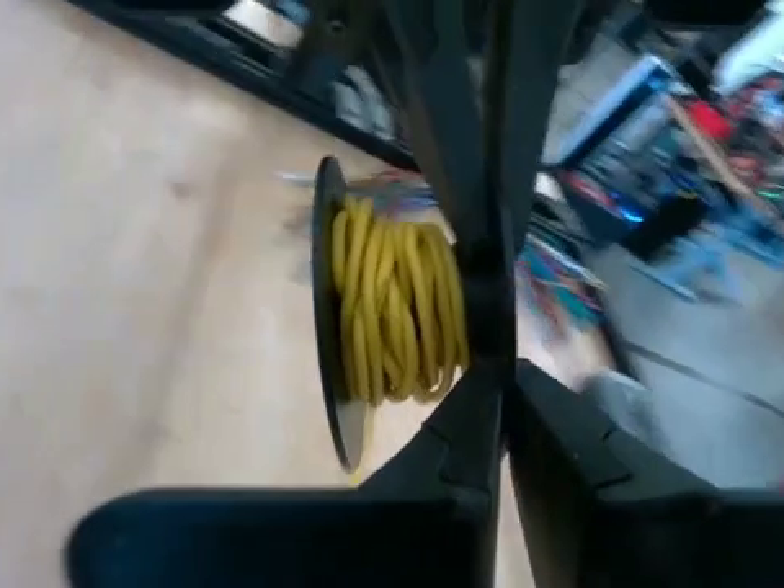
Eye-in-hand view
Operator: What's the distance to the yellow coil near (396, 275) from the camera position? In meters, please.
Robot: Roughly 0.118 meters from the viewpoint.
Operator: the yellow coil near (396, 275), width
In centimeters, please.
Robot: Around 2.6 centimeters across.
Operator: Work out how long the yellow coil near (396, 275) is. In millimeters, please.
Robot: I'd say 40 millimeters.
